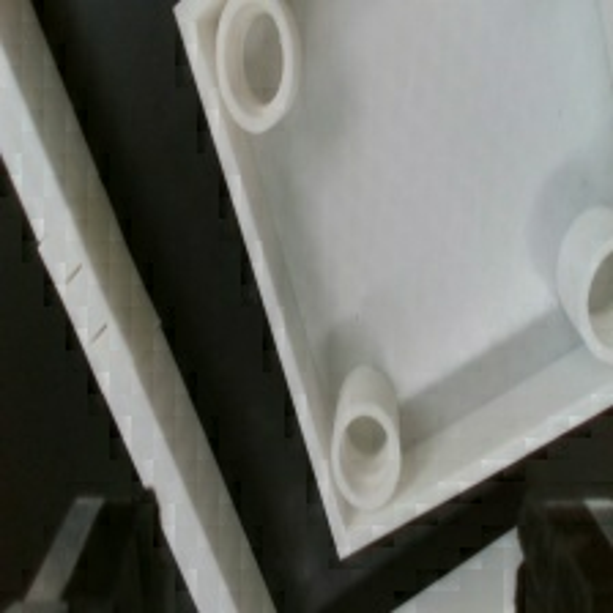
(1) Give the depth of the socket at (368, 433) relative to the camera.
Solution: Roughly 23.2 cm.
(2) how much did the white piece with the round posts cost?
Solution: i can't tell its price from the photo.
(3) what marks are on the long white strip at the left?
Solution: a couple of short thin dark lines
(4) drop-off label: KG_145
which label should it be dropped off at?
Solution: KG_145
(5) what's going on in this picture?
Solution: a close-up looking down at a white tray-like piece with raised edges and hollow round posts, next to a long white strip on a dark surface, with dark gripper tips at the bottom corners.
(6) Say which is nearer to the lens: pixel (463, 45) or pixel (129, 244).
Solution: pixel (463, 45)
(7) which of pixel (64, 436) and pixel (346, 474) does the camera see from farther away
Solution: Probably pixel (64, 436).
(8) distance pixel (64, 220) and the socket at (368, 433)
Solution: It comes to 16.1 cm.
